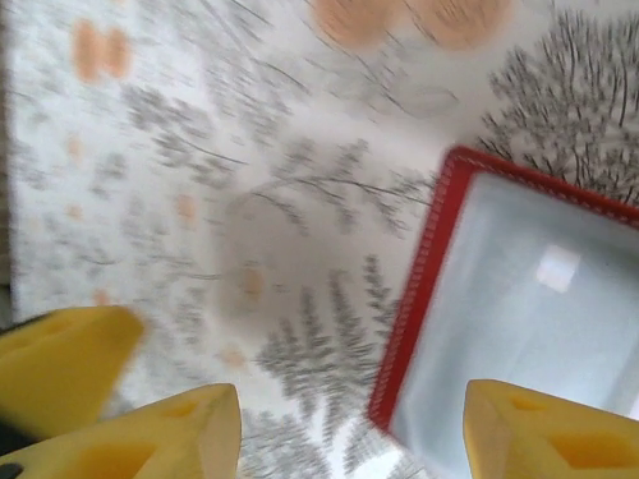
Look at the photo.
- the spot at pixel (269, 14) depth: 0.194 m
- sensor-to-spot at pixel (428, 65) distance: 0.149 m
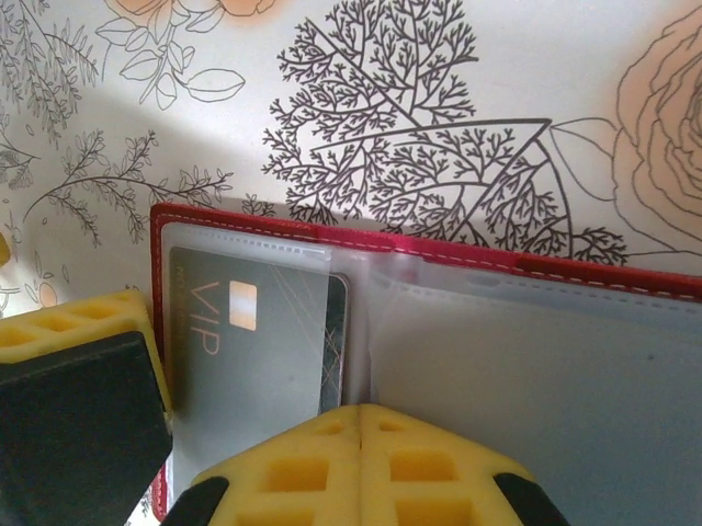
- the spot at pixel (163, 190) depth: 0.125 m
- sensor-to-spot at pixel (95, 502) distance: 0.091 m
